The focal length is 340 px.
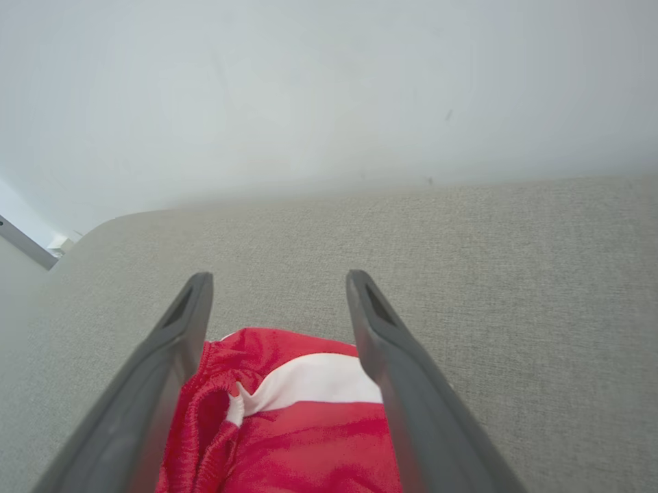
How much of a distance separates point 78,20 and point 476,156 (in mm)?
592

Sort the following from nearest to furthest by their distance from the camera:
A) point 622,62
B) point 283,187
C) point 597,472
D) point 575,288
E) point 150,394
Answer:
point 150,394
point 597,472
point 575,288
point 622,62
point 283,187

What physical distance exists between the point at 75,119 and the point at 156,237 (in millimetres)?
377

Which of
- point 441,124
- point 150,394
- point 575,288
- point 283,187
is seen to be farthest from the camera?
point 283,187

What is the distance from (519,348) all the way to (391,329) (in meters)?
0.152

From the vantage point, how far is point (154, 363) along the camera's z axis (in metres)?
0.068

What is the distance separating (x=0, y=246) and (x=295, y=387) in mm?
1039

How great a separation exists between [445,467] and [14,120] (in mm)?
964

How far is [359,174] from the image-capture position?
52.0cm

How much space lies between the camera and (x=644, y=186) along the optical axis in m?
0.273

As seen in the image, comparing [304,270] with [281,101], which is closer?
[304,270]

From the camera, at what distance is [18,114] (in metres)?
0.637

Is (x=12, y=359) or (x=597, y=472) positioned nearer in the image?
(x=597, y=472)

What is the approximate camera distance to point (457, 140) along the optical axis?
0.446 metres

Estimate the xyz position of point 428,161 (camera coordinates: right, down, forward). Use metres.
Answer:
(0.131, -0.113, 0.476)

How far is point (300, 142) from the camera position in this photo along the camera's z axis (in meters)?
0.512

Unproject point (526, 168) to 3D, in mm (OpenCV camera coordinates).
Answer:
(240, -95, 447)

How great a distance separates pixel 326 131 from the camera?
0.487 meters

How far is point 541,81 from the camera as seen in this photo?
38.0 cm

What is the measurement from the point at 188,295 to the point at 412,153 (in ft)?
1.419

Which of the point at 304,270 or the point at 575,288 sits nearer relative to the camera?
the point at 575,288

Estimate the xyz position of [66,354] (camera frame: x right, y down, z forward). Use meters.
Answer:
(-0.281, 0.115, 0.323)

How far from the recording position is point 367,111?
1.485ft
